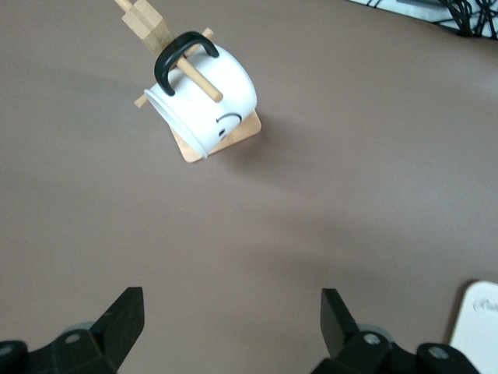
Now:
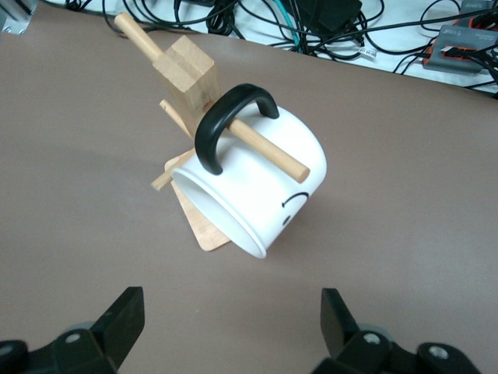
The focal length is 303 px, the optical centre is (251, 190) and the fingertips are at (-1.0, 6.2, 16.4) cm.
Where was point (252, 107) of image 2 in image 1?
[200, 48]
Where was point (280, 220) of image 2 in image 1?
[216, 132]
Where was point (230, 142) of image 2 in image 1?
[182, 73]
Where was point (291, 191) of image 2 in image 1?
[224, 111]
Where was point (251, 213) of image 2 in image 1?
[195, 124]
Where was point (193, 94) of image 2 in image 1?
[150, 40]
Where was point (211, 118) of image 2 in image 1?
[163, 57]
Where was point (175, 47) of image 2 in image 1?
[136, 5]
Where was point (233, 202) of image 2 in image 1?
[181, 115]
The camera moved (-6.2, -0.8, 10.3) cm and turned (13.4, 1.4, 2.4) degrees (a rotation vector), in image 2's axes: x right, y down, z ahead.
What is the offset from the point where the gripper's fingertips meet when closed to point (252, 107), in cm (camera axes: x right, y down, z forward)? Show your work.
In image 1: (200, 48)
Lens distortion: small
Corrected for the turn = (200, 48) rotated by (-13.4, -1.4, -2.4) degrees = (192, 129)
Shift in x = 192 - 252 = -60 px
Pixels from centre = 192 - 251 = -59 px
Depth = (focal length * move right - pixels from centre * move ahead) / shift = (303 * (-6.2) - (-59) * 10.3) / (-60) = (-1878.6 - (-607.7)) / (-60) = -1270.9 / (-60) = 21.2 cm
Right of the camera = (x - centre x) * depth / focal length = (252 - 251) * 21.2 / 303 = 0.1 cm
Down from the camera = (y - centre y) * depth / focal length = (107 - 190) * 21.2 / 303 = -5.8 cm
Offset = (right, down, depth) - fingertips = (0.1, -5.8, 21.2) - (-1.0, 6.2, 16.4) = (1.1, -12.0, 4.8) cm
Would the fingertips close on that exact spot? no
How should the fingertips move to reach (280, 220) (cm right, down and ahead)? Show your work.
In image 1: (216, 132)
Lens distortion: small
Corrected for the turn = (216, 132) rotated by (-13.4, -1.4, -2.4) degrees = (208, 205)
Shift in x = 208 - 280 = -72 px
Pixels from centre = 208 - 251 = -43 px
Depth = (focal length * move right - pixels from centre * move ahead) / shift = (303 * (-6.2) - (-43) * 10.3) / (-72) = (-1878.6 - (-442.9)) / (-72) = -1435.7 / (-72) = 19.9 cm
Right of the camera = (x - centre x) * depth / focal length = (280 - 251) * 19.9 / 303 = 1.9 cm
Down from the camera = (y - centre y) * depth / focal length = (220 - 190) * 19.9 / 303 = 2.0 cm
Offset = (right, down, depth) - fingertips = (1.9, 2.0, 19.9) - (-1.0, 6.2, 16.4) = (2.9, -4.2, 3.5) cm
Would the fingertips close on that exact spot? no
